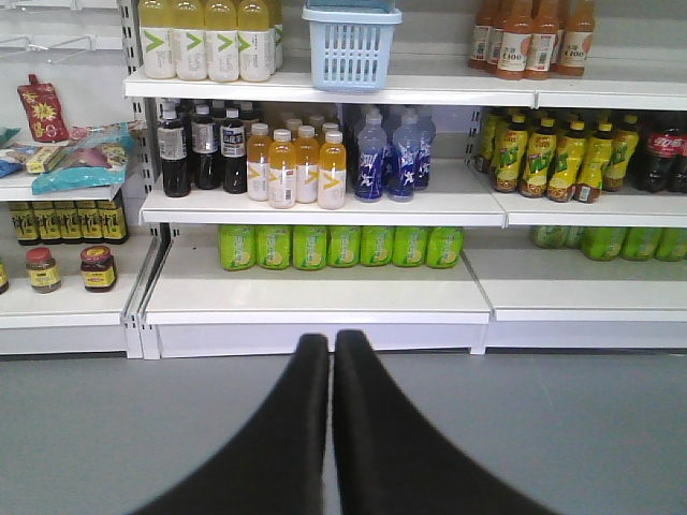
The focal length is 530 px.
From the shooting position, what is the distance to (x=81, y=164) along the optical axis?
4.030ft

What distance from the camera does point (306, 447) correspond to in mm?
73

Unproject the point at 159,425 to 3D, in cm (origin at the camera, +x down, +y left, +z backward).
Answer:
(42.6, 38.4, -120.8)

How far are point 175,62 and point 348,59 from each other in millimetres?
363

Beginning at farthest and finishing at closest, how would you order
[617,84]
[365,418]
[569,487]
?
[617,84]
[569,487]
[365,418]

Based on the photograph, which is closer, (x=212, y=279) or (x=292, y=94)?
(x=292, y=94)

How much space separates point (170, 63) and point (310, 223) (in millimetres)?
474

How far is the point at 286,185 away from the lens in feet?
4.107

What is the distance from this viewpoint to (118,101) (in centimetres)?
145.4

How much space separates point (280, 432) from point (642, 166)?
164.9cm

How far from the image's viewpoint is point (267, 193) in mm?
1304

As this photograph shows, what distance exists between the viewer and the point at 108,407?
125.0cm

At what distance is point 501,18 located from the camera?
1274 millimetres

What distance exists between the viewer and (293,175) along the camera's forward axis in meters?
1.255

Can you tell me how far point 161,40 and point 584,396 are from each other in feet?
4.254

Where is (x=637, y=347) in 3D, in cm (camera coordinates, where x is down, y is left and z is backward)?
(30.8, -86.4, -149.8)

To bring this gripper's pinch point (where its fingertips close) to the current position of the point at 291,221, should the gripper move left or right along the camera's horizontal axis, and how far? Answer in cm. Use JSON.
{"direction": "left", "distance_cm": 9.3}

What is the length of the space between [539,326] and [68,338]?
122.6 cm

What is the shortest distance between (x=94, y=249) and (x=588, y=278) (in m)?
1.357

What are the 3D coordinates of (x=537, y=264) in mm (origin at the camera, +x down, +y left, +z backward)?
(81, -621, -1586)

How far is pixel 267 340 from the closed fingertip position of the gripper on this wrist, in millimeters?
1325

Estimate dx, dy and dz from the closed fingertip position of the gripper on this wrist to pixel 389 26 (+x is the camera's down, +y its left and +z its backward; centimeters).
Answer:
(-44.6, -11.7, -92.4)

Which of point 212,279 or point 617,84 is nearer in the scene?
point 617,84

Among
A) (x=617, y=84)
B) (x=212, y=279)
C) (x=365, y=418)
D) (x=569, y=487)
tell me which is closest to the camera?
(x=365, y=418)

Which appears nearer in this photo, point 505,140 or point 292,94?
point 292,94

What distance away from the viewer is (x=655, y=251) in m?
1.649

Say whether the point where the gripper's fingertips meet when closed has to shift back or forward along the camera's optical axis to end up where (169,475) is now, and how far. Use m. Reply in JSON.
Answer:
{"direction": "forward", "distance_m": 0.977}
